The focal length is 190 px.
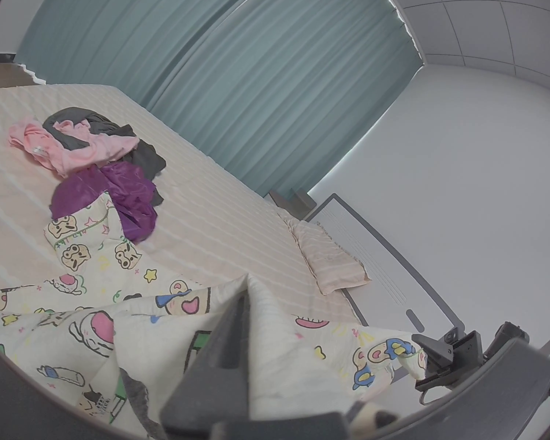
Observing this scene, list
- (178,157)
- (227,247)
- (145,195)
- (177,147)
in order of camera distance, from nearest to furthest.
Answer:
1. (145,195)
2. (227,247)
3. (178,157)
4. (177,147)

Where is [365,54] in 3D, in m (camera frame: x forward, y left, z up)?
(1.325, -0.926, 1.534)

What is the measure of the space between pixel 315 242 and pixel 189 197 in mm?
909

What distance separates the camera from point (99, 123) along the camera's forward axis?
39.9cm

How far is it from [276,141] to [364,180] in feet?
2.858

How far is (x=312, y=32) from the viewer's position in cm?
111.1

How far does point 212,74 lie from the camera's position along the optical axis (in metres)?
1.130

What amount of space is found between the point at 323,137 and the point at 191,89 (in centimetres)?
128.4

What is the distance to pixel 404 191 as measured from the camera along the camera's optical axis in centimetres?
129.3

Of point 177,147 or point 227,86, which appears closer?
point 177,147

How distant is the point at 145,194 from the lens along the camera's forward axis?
398 millimetres

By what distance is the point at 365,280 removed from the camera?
3.862ft

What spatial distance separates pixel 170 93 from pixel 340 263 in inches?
67.48

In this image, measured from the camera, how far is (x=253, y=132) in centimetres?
151.1

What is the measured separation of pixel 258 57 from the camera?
1147 millimetres

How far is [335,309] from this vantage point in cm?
95.5

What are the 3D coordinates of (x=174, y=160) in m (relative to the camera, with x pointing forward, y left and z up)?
(0.780, 0.471, 0.273)

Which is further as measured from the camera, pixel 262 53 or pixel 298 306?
pixel 262 53

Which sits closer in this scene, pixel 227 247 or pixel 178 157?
pixel 227 247

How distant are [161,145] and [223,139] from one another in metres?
0.762

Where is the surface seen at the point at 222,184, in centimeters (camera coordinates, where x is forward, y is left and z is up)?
(106.5, 30.4, 20.5)

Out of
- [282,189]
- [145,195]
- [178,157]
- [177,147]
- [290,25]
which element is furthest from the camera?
[282,189]

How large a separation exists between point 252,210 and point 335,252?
0.650 metres
